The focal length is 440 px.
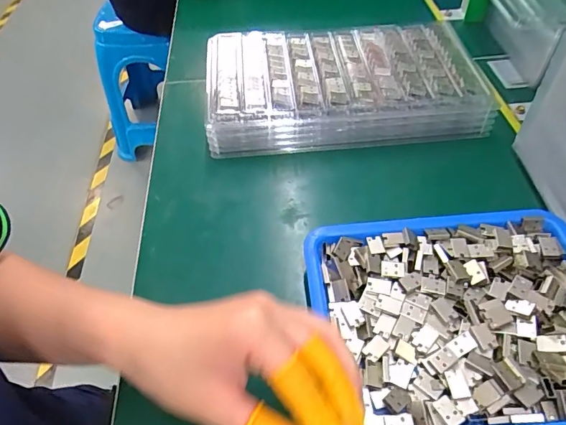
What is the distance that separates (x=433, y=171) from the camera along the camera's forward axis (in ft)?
1.520

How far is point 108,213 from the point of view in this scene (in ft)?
4.605

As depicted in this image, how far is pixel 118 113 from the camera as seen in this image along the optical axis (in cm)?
144.3

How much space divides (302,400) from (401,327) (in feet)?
0.422

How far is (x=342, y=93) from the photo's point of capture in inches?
18.02

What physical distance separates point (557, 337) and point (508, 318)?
0.030 metres

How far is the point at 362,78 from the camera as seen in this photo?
0.474 meters

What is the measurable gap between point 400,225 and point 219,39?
1.053 ft

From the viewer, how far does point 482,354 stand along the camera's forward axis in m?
0.297

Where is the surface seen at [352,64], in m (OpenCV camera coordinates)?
(0.078, -0.168, 0.493)

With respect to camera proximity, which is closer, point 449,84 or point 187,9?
point 449,84

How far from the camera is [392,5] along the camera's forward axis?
71.0cm

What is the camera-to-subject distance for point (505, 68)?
0.548 metres

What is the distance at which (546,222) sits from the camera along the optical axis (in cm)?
35.7

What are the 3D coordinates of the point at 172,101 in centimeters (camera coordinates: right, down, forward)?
(-14.2, -14.2, 55.7)

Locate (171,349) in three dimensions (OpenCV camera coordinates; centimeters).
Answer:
(-5.8, 7.1, 22.4)

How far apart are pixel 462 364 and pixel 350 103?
272mm

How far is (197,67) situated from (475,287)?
16.80 inches

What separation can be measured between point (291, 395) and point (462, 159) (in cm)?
34.6

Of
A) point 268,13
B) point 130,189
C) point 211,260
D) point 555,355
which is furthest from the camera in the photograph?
point 130,189

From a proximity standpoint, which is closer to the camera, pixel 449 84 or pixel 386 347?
pixel 386 347

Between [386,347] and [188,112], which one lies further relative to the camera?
[188,112]

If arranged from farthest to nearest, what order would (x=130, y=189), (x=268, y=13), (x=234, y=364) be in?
(x=130, y=189)
(x=268, y=13)
(x=234, y=364)
